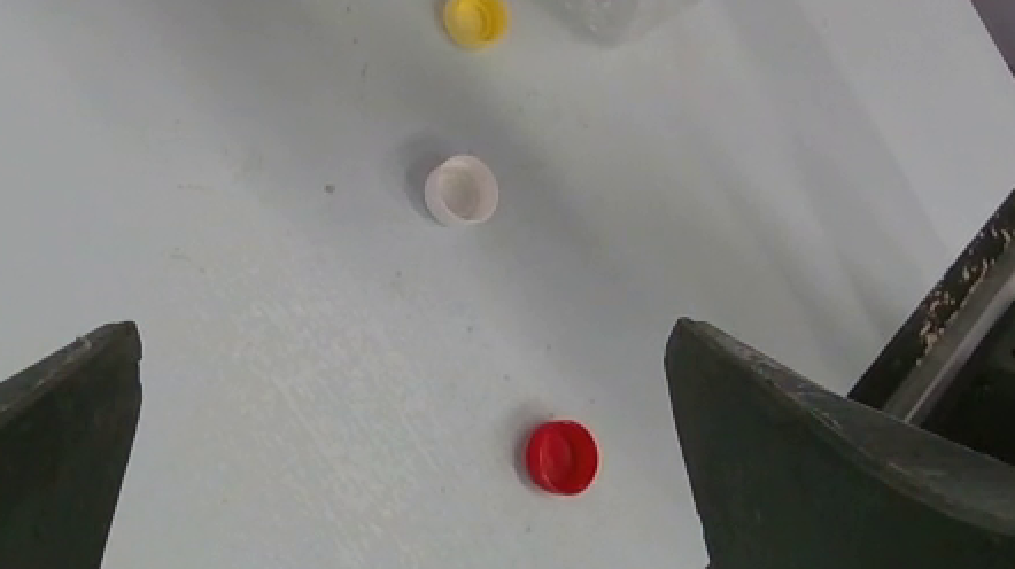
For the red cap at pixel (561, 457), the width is 0.034 metres.
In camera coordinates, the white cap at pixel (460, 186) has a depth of 0.405 metres.
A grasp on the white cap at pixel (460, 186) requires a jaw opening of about 0.033 metres.
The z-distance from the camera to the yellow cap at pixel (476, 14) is 0.432 metres.
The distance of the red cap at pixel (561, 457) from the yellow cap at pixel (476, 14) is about 0.211 metres.
